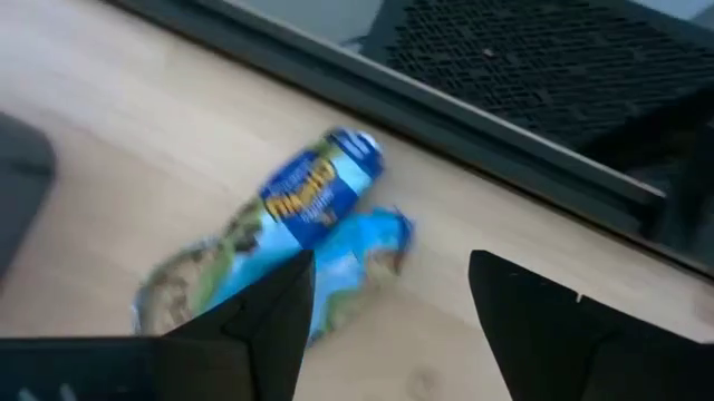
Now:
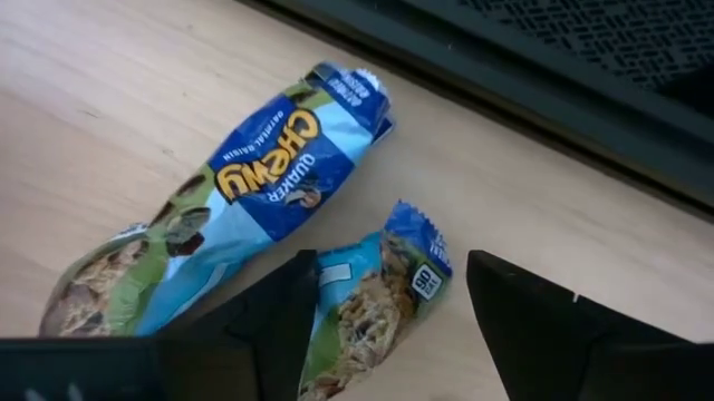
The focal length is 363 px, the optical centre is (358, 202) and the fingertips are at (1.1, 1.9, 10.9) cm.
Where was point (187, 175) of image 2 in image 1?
[241, 202]
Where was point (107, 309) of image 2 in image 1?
[191, 293]
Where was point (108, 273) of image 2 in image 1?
[194, 268]
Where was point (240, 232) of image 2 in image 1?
[282, 240]
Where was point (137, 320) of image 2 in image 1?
[208, 301]
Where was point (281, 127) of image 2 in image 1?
[310, 172]
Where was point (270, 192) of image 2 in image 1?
[302, 214]
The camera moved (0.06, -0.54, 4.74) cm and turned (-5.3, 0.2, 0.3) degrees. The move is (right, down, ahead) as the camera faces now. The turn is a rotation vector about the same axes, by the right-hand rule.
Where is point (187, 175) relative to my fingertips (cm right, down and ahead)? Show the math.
Match in image 1: (241, 202)
Lens distortion: small
With the camera's turn undone = (241, 202) rotated by (5.3, -0.2, -0.3) degrees = (239, 169)
Disparity in x = 239 - 187 = 52 px
Pixels from centre = 239 - 358 = -119 px
Depth = (focal length * move right - pixels from centre * move ahead) / disparity = (363 * 0.06 - (-119) * 4.74) / 52 = (21.78 - (-564.06)) / 52 = 585.84 / 52 = 11.3 cm
Right of the camera = (x - centre x) * depth / focal length = (187 - 358) * 11.3 / 363 = -5.3 cm
Down from the camera = (y - centre y) * depth / focal length = (175 - 202) * 11.3 / 363 = -0.8 cm
From the fingertips = (right, down, depth) - fingertips = (-5.3, -0.8, 11.3) - (1.1, 1.9, 10.9) = (-6.4, -2.7, 0.4) cm
Between the fingers? no
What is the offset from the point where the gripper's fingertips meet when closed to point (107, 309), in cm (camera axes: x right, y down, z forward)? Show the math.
Match in image 1: (191, 293)
Lens distortion: small
With the camera's turn undone = (191, 293) rotated by (5.3, -0.2, -0.3) degrees = (193, 259)
Disparity in x = 193 - 107 = 86 px
Pixels from centre = 193 - 358 = -165 px
Depth = (focal length * move right - pixels from centre * move ahead) / disparity = (363 * 0.06 - (-165) * 4.74) / 86 = (21.78 - (-782.1)) / 86 = 803.88 / 86 = 9.3 cm
Right of the camera = (x - centre x) * depth / focal length = (107 - 358) * 9.3 / 363 = -6.4 cm
Down from the camera = (y - centre y) * depth / focal length = (309 - 202) * 9.3 / 363 = 2.7 cm
From the fingertips = (right, down, depth) - fingertips = (-6.4, 2.7, 9.3) - (1.1, 1.9, 10.9) = (-7.5, 0.8, -1.6) cm
Between the fingers? no
